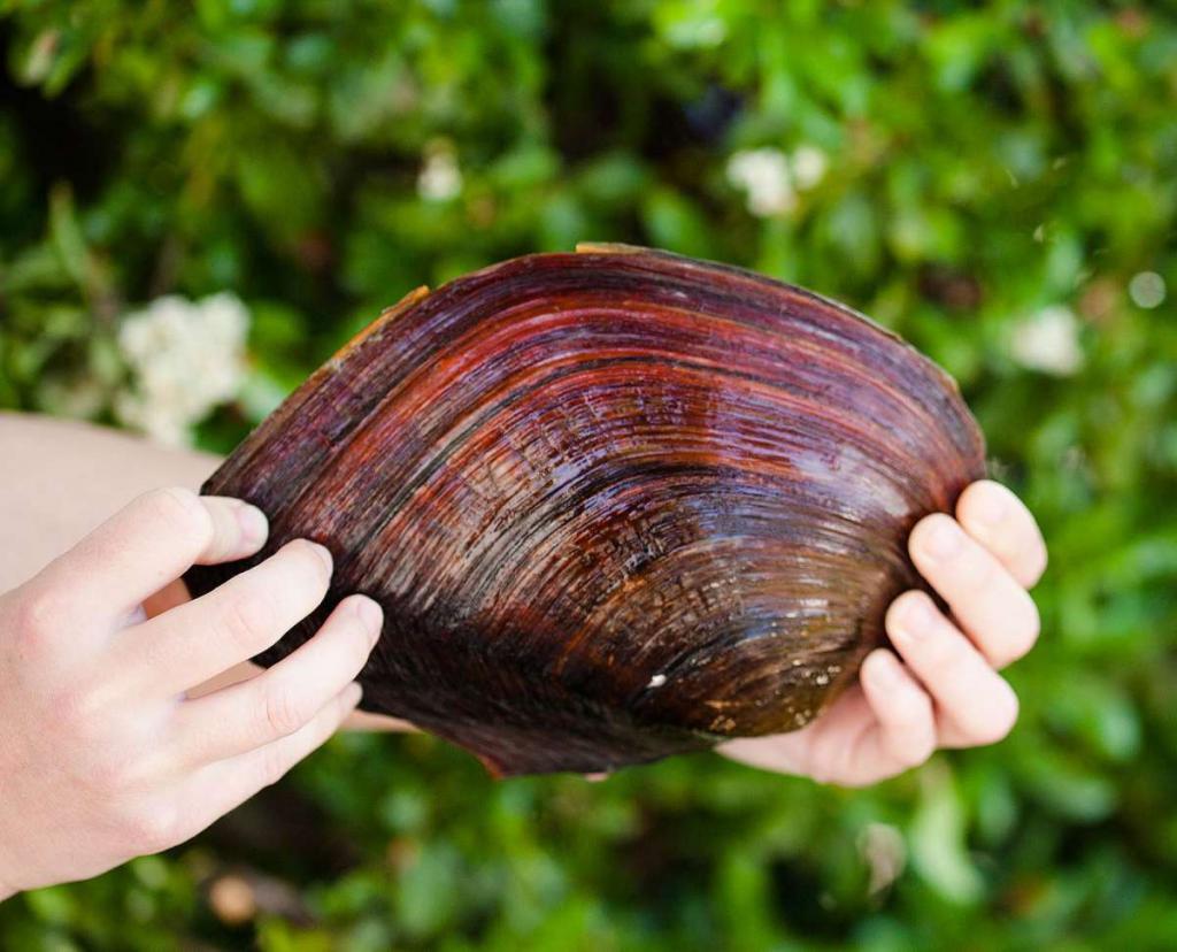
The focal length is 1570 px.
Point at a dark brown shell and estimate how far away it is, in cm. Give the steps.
Position in the image: (610, 499)
Opposite edges: (187, 575), (982, 469)
Size in the image = sqrt((982 - 187)^2 + (575 - 469)^2) = 802 px
Actual size ≈ 20.0 cm
Distance from the camera = focal length * actual size / size in the image = 1570 * 20.0 / 802 = 39.2 cm
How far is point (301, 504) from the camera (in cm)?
38.2
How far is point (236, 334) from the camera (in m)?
0.545
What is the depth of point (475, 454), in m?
0.382
